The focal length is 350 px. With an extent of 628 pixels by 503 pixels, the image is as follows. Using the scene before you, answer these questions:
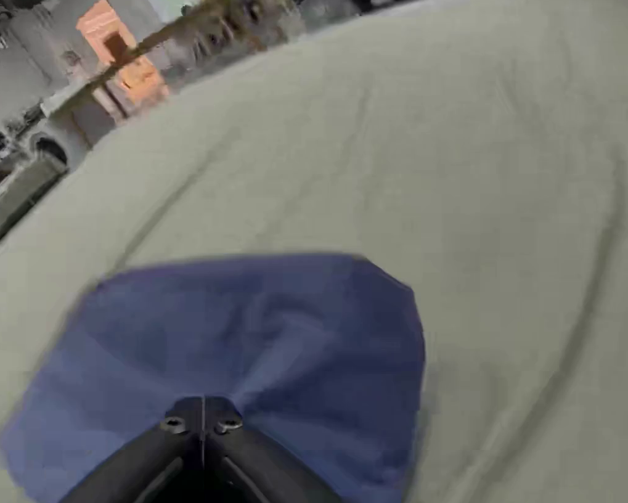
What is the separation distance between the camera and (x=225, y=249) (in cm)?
27.2

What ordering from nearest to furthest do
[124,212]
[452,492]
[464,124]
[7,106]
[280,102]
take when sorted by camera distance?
[452,492] → [464,124] → [124,212] → [280,102] → [7,106]

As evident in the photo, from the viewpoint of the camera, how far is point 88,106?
2248 millimetres

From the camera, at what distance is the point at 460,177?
235 mm

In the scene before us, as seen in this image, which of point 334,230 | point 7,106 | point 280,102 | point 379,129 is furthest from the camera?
point 7,106

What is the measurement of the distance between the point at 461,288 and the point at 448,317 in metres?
0.018

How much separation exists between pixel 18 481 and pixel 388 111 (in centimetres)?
46.2

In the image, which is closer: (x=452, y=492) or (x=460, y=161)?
(x=452, y=492)

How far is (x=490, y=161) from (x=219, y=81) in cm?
87.6

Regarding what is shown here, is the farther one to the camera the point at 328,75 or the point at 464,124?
the point at 328,75

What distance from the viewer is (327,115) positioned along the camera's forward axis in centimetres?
39.1

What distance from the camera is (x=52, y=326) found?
285 millimetres

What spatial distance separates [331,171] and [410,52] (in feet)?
0.993

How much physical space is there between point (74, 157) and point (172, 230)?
269.3 centimetres

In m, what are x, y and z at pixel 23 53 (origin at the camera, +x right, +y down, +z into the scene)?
(-6.069, -4.631, 5.008)

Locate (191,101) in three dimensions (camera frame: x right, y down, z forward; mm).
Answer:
(-302, -401, 827)

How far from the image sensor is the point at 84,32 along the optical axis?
552.9 cm

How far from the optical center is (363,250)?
219mm

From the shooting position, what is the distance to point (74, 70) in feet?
19.054

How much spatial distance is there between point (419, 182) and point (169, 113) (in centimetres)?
81.0

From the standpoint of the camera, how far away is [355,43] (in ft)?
2.010

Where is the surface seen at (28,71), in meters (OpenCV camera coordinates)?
(-5.948, -4.187, 5.179)

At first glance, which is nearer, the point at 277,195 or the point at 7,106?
the point at 277,195
